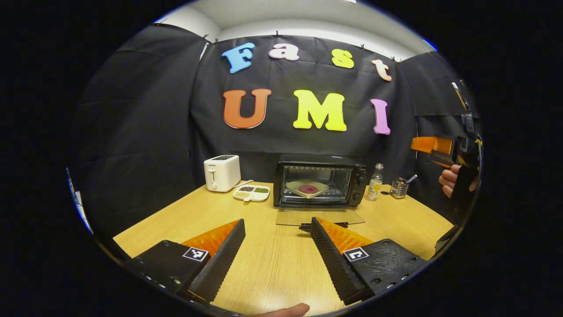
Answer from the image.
The z-distance from the camera to the spot at pixel (265, 206) is fifty-one centimetres.
The estimated depth of the black oven @ (320, 180) from the camera is sixty-five centimetres.
Of the spot at pixel (352, 68) and the spot at pixel (371, 236), the more remote from the camera is the spot at pixel (352, 68).
The depth at the spot at pixel (310, 115) is eighty centimetres.
Of the two, the spot at pixel (341, 198) and the spot at pixel (301, 140), the one nearest the camera is the spot at pixel (341, 198).
